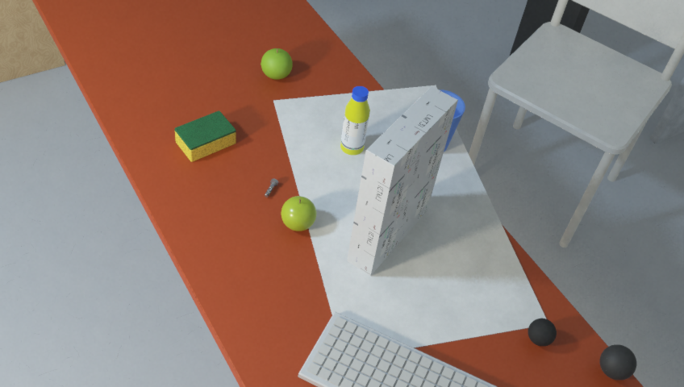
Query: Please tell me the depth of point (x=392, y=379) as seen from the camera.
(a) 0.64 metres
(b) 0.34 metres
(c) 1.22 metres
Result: c
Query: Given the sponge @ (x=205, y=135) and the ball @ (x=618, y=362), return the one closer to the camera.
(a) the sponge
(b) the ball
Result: b
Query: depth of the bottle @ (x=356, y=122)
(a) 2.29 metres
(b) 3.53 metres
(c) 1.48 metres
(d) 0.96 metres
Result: c
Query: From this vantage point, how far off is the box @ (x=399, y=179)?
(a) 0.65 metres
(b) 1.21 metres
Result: b
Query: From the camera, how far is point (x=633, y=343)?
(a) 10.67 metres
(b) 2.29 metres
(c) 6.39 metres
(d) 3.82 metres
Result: b
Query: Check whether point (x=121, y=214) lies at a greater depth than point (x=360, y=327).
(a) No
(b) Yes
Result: b
